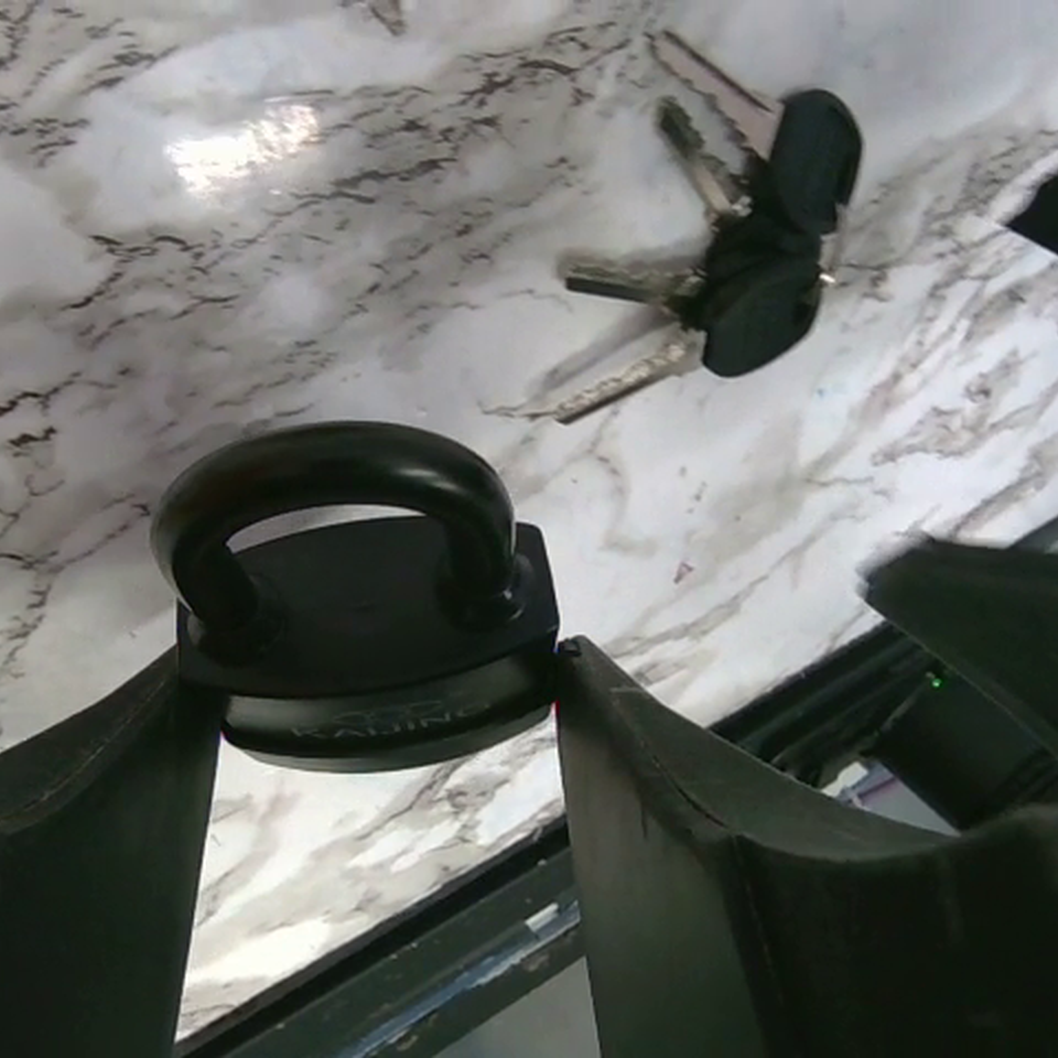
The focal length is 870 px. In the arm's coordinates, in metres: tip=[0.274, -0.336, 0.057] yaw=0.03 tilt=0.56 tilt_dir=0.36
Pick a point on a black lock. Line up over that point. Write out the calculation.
Black lock: pixel (375, 644)
Spot straight below the gripper: (392, 648)
Gap right in the picture ≈ -0.010 m
Gap up in the picture ≈ 0.021 m
Picture right, in the arm's axes = (cos(yaw), sin(yaw)) = (cos(0.03), sin(0.03)) = (1.000, 0.030)
Picture up, in the arm's axes = (-sin(yaw), cos(yaw)) = (-0.030, 1.000)
Move = gap right · picture right + gap up · picture up = -0.010 · (1.000, 0.030) + 0.021 · (-0.030, 1.000) = (-0.011, 0.021) m
New position = tip + move = (0.274, -0.336) + (-0.011, 0.021) = (0.263, -0.315) m
Length of the move = √((-0.011)² + 0.021²) = 0.024 m
Lined up to begin with (within 0.02 m)? 0.024 ≥ 0.02, so no
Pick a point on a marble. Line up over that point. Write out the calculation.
Marble: pixel (54, 247)
Spot straight below the gripper: (392, 648)
Gap right in the picture ≈ -0.031 m
Gap up in the picture ≈ 0.064 m
Picture right, in the arm's axes = (cos(yaw), sin(yaw)) = (cos(0.03), sin(0.03)) = (1.000, 0.030)
Picture up, in the arm's axes = (-sin(yaw), cos(yaw)) = (-0.030, 1.000)
Move = gap right · picture right + gap up · picture up = -0.031 · (1.000, 0.030) + 0.064 · (-0.030, 1.000) = (-0.033, 0.063) m
New position = tip + move = (0.274, -0.336) + (-0.033, 0.063) = (0.241, -0.273) m
Length of the move = √((-0.033)² + 0.063²) = 0.071 m
Lined up to begin with (within 0.02 m)? 0.071 ≥ 0.02, so no
